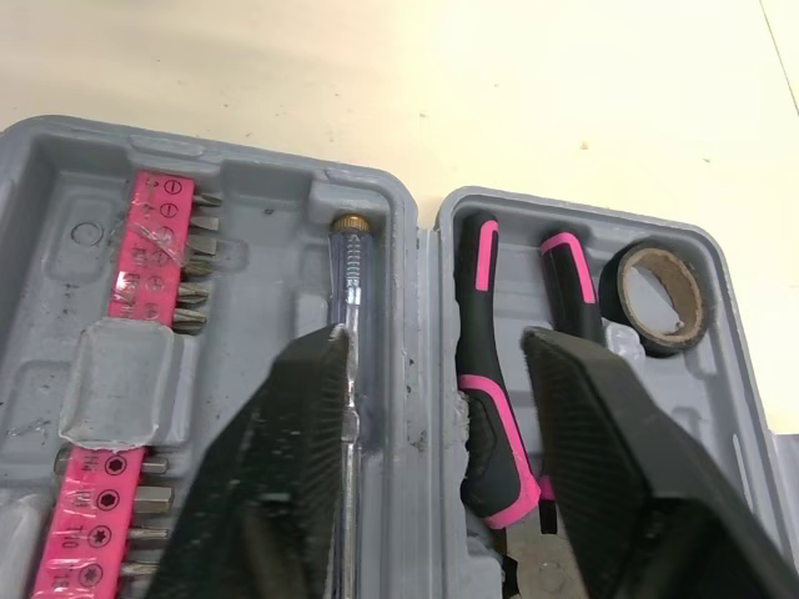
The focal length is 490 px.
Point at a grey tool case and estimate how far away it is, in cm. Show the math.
Position in the image: (68, 169)
Edges: (360, 571), (419, 229)
Span in pixels = √((419 - 360)² + (571 - 229)²) = 347 px
True span ≈ 9.8 cm
Depth = focal length × true span / span in pixels = 490 × 9.8 / 347 = 13.8 cm
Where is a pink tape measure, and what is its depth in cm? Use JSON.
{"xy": [88, 537], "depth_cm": 10.8}
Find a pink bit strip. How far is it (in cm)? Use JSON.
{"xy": [526, 502], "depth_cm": 13.5}
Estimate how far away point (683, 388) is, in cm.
17.7
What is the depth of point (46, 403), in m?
0.128
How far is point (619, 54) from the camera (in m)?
0.249
